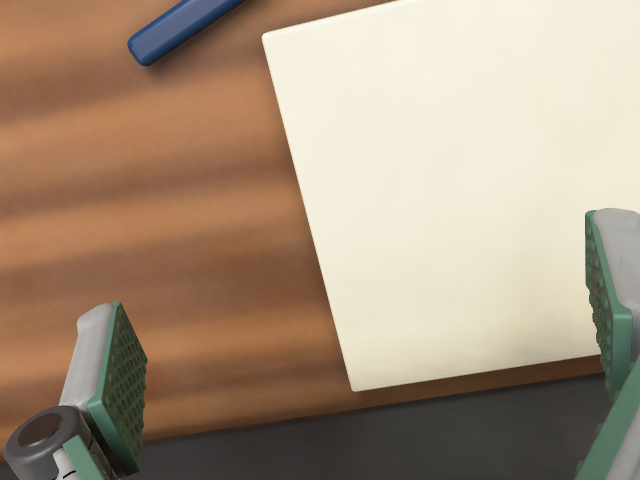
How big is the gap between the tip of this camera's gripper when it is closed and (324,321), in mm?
91

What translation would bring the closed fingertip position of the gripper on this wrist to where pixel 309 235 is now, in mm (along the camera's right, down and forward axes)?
(-13, -18, 68)

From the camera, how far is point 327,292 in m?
0.229

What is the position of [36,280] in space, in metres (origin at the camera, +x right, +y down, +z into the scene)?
(-0.132, 0.019, 0.239)

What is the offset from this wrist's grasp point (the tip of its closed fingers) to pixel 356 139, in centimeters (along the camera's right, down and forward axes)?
(0.6, -5.4, 4.0)

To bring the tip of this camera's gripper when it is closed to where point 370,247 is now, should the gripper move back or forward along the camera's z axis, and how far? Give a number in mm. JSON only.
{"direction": "forward", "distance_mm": 60}

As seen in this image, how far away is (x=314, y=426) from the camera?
9.90 inches

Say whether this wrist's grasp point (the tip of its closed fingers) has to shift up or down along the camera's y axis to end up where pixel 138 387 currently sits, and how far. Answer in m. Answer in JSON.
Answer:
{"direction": "down", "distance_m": 0.027}

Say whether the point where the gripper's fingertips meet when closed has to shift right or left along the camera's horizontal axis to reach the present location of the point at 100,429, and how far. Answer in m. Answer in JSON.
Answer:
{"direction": "left", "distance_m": 0.060}

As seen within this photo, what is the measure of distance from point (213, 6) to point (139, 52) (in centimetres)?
3.2

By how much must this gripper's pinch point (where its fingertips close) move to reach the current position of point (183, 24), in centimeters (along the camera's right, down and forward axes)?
(-5.7, -9.2, 2.4)

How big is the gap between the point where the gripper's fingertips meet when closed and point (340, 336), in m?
0.087

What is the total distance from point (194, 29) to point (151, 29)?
1.5 cm

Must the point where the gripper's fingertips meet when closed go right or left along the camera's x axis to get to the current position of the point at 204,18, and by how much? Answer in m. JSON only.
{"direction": "left", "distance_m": 0.049}

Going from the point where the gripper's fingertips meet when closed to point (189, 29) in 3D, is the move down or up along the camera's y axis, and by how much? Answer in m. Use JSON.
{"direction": "up", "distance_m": 0.091}

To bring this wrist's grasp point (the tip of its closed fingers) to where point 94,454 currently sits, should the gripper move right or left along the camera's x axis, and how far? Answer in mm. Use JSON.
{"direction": "left", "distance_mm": 59}

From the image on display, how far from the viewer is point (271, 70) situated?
18.8 centimetres

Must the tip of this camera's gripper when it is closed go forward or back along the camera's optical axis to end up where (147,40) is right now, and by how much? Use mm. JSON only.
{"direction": "forward", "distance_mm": 26}

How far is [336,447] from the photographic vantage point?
237mm
